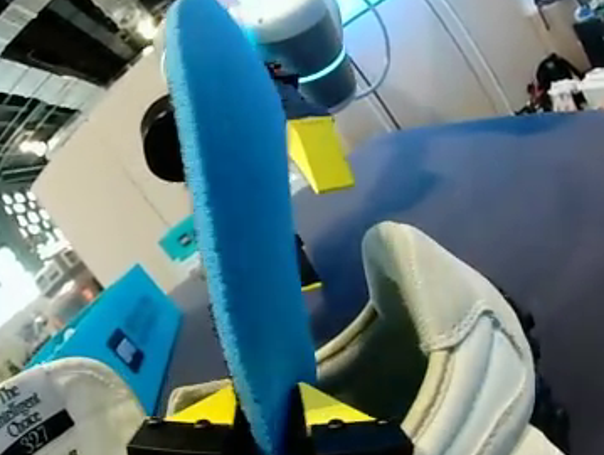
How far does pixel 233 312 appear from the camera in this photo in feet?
0.273

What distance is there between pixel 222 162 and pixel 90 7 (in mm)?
6844

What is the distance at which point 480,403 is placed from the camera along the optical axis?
87 mm

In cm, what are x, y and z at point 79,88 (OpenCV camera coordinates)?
(-430.0, -284.4, 566.0)

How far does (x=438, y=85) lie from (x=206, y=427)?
258.2 cm

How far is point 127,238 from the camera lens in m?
2.308

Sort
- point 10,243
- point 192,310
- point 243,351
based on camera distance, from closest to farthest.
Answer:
point 243,351 → point 192,310 → point 10,243

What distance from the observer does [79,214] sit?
2246mm

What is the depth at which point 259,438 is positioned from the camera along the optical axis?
80mm

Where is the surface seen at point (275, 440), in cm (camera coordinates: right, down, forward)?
(-0.6, 5.6, 8.2)

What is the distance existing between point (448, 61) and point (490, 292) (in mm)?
2582

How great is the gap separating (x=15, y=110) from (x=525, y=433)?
820.4 cm

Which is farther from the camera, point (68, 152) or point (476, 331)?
point (68, 152)

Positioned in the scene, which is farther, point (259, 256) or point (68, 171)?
point (68, 171)

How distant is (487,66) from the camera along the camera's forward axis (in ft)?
5.164

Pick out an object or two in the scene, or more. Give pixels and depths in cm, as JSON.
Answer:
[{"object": "insole", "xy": [236, 209], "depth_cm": 8.8}, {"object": "shoe", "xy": [470, 361], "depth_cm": 8.8}]

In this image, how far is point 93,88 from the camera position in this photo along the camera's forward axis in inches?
230.92

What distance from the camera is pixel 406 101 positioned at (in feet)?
7.380
